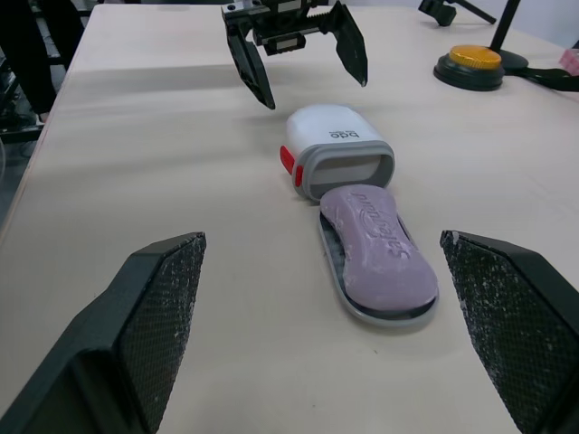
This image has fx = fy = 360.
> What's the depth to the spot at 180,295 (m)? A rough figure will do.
0.08 m
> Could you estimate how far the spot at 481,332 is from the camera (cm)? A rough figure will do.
8 cm
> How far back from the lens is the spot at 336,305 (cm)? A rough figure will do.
19 cm
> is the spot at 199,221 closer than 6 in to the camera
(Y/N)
N
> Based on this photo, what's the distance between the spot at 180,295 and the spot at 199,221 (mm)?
160 mm
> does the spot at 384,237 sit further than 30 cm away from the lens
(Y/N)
N
